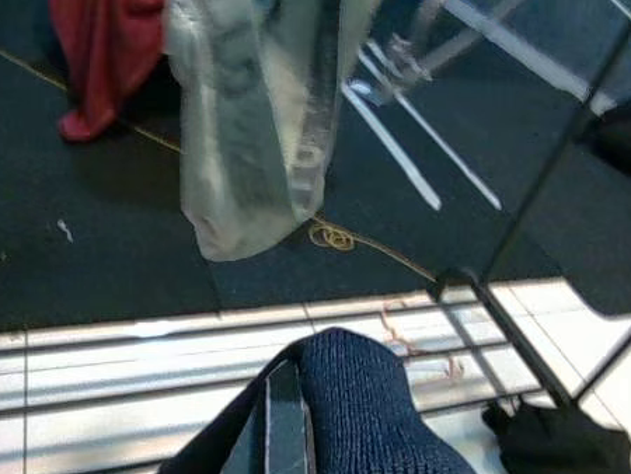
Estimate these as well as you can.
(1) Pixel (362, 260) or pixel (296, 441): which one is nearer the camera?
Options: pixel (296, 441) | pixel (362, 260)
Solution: pixel (296, 441)
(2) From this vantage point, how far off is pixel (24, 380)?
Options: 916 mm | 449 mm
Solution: 916 mm
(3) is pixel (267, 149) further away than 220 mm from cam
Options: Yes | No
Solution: Yes
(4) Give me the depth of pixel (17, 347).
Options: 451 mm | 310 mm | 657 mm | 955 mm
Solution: 955 mm
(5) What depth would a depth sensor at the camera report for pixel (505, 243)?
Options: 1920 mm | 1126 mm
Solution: 1126 mm
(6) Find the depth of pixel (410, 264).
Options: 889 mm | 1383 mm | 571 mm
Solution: 1383 mm
